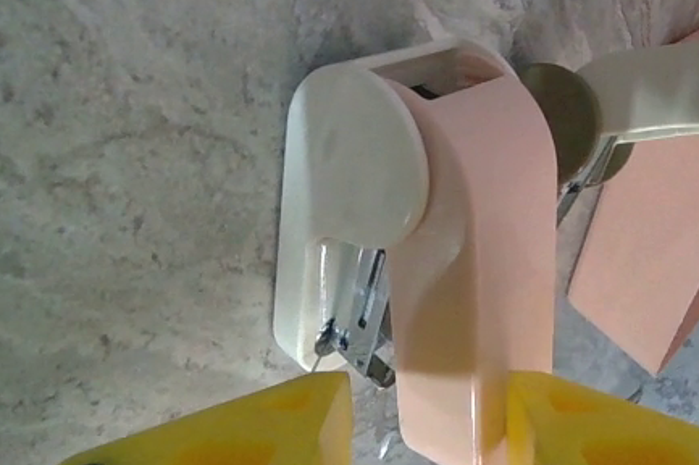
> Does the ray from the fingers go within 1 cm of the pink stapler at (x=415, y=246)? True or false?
False
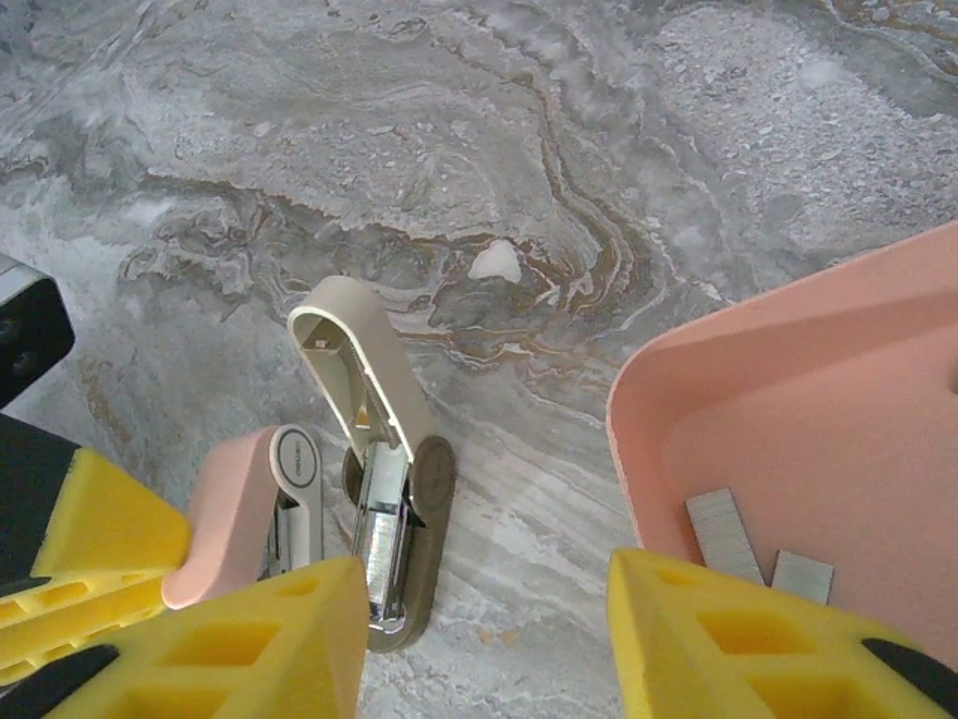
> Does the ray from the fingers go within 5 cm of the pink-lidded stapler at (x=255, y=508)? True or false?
False
